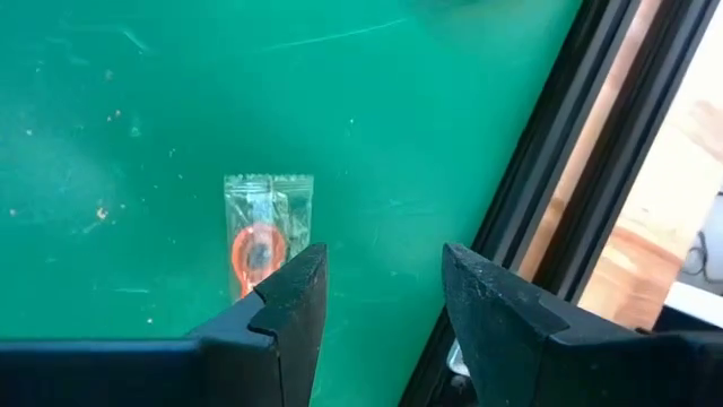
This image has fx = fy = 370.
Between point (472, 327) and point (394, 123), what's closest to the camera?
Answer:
point (472, 327)
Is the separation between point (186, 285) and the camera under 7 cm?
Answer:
Nope
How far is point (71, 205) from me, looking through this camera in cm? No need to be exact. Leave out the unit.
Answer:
15
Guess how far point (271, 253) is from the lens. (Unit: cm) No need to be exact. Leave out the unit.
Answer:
17
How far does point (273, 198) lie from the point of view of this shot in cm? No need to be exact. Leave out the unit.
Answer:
17
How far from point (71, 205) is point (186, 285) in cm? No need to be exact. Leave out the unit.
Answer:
6
